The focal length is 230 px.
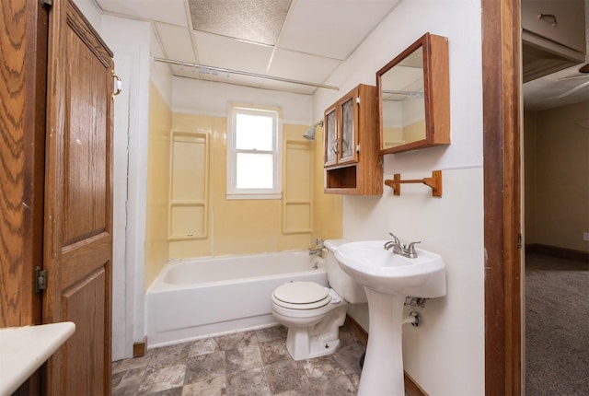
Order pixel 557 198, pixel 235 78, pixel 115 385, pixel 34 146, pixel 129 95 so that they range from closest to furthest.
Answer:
pixel 34 146
pixel 115 385
pixel 129 95
pixel 235 78
pixel 557 198

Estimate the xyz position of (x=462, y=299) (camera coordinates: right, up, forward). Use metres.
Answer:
(0.77, -0.47, 1.03)

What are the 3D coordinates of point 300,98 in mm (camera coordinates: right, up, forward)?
(76, 1265, 2852)

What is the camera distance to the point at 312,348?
5.45 ft

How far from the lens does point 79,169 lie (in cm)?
78

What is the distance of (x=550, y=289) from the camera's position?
2.39m

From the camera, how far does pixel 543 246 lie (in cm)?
367

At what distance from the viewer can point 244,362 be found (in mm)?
1572

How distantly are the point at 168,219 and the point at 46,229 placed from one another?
1.92 m

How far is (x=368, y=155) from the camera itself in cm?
153

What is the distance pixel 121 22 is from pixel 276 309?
234cm

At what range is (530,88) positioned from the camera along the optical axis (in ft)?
9.56

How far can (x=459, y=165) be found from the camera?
1041mm

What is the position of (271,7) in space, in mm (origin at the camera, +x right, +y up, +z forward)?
(-150, 1268, 1501)

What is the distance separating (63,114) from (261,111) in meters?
2.25

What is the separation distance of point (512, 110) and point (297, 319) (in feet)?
5.15

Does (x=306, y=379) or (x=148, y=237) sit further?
(x=148, y=237)

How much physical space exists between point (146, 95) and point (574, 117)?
5.56m

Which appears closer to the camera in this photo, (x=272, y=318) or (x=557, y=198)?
(x=272, y=318)

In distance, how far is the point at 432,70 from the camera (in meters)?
1.09

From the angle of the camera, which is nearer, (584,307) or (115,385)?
(115,385)

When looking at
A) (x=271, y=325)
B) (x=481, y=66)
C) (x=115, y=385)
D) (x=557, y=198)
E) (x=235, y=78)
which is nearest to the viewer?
(x=481, y=66)

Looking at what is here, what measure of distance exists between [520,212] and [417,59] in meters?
0.88
